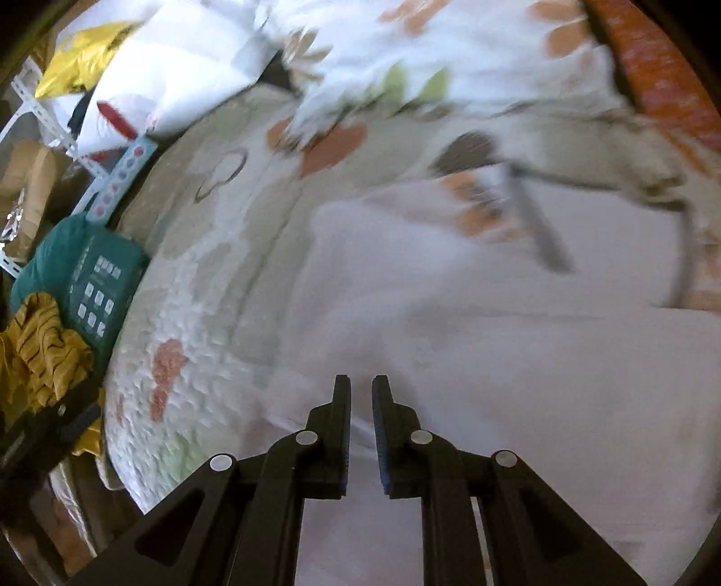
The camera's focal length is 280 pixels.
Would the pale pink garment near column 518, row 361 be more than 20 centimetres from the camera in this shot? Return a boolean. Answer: False
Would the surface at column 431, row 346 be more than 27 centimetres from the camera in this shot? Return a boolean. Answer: False
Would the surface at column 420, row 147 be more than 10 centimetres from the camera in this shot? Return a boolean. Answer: True
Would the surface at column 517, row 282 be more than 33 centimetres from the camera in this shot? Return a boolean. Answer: False
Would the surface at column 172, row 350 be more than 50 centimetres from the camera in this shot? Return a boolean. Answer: False
